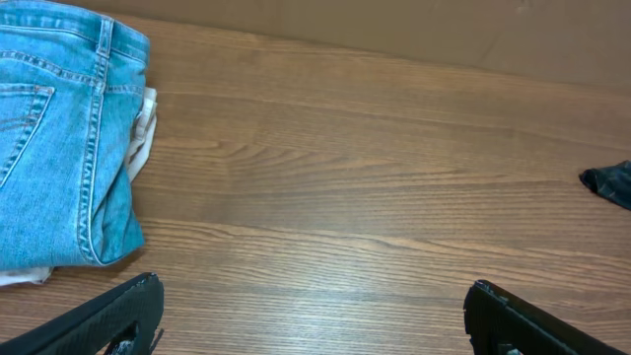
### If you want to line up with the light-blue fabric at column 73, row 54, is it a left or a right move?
Pretty sure it's left.

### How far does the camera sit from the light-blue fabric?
The camera is 344mm from the light-blue fabric.

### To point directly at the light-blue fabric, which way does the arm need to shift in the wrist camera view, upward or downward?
Up, toward the light-blue fabric.

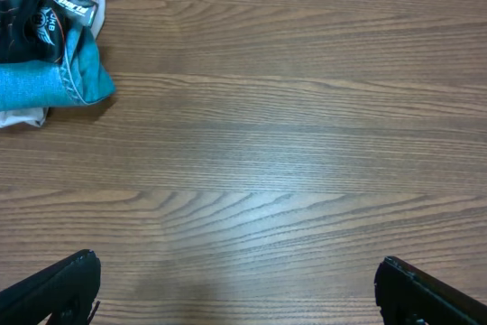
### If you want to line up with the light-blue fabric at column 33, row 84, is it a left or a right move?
Pretty sure it's left.

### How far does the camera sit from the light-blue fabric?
The camera is 304mm from the light-blue fabric.

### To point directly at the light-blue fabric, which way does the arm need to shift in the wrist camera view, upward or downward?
Up, toward the light-blue fabric.

